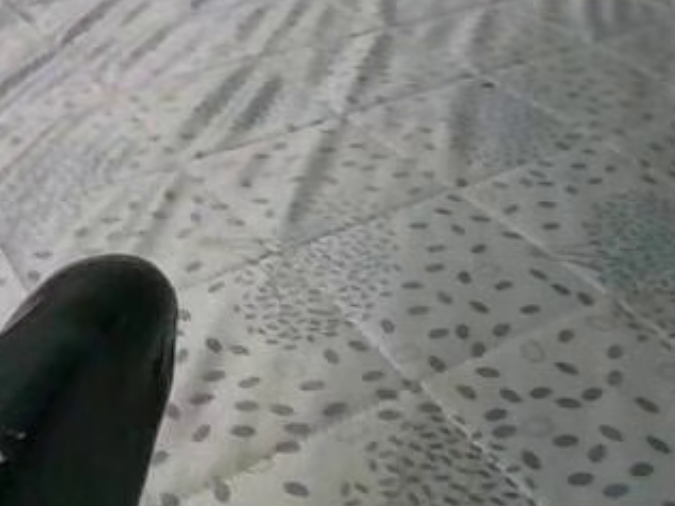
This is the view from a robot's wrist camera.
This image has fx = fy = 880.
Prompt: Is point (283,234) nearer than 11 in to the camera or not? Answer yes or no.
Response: no

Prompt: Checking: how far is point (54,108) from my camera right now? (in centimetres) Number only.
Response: 53.9

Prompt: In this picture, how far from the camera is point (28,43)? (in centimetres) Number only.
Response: 62.6

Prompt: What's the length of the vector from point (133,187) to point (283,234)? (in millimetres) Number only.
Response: 93

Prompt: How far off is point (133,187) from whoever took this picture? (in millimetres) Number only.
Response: 459

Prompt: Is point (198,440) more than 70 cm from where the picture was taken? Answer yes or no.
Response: no

